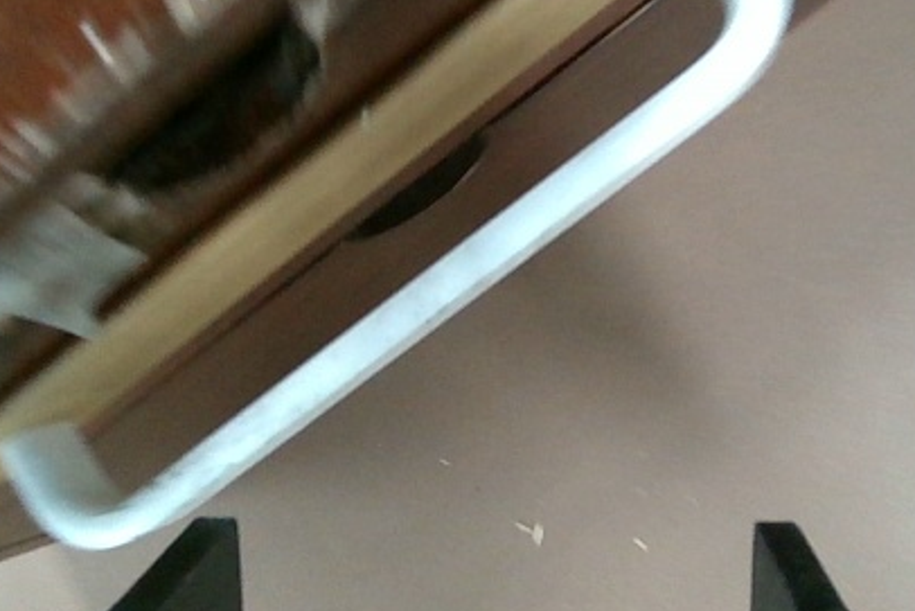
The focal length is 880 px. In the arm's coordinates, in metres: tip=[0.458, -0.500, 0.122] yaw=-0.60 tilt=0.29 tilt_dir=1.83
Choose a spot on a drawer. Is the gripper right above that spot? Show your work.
Drawer: pixel (386, 116)
Spot straight below the gripper: (609, 457)
Gap right in the image ~ -0.009 m
Gap up in the image ~ 0.081 m
Image right, in the arm's axes = (cos(yaw), sin(yaw)) = (cos(-0.60), sin(-0.60)) = (0.825, -0.565)
Image up, in the arm's axes = (-sin(yaw), cos(yaw)) = (0.565, 0.825)
Move = gap right * image right + gap up * image up = -0.009 * (0.825, -0.565) + 0.081 * (0.565, 0.825) = (0.038, 0.072) m
Goal = tip + move = (0.458, -0.500) + (0.038, 0.072) = (0.496, -0.428) m
Length of the move = sqrt(0.038**2 + 0.072**2) = 0.081 m
Lined up (within 0.02 m)? 0.081 >= 0.02, so no
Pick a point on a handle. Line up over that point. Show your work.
Handle: pixel (499, 262)
Spot straight below the gripper: (609, 457)
Gap right in the image ~ 0.008 m (measured parallel to the ground, though from here the point appears left of the landing spot)
Gap up in the image ~ 0.056 m
Image right, in the arm's axes = (cos(yaw), sin(yaw)) = (cos(-0.60), sin(-0.60)) = (0.825, -0.565)
Image up, in the arm's axes = (-sin(yaw), cos(yaw)) = (0.565, 0.825)
Move = gap right * image right + gap up * image up = 0.008 * (0.825, -0.565) + 0.056 * (0.565, 0.825) = (0.038, 0.042) m
Goal = tip + move = (0.458, -0.500) + (0.038, 0.042) = (0.496, -0.458) m
Length of the move = sqrt(0.038**2 + 0.042**2) = 0.057 m
Lined up before the move (within 0.02 m)? 0.057 >= 0.02, so no
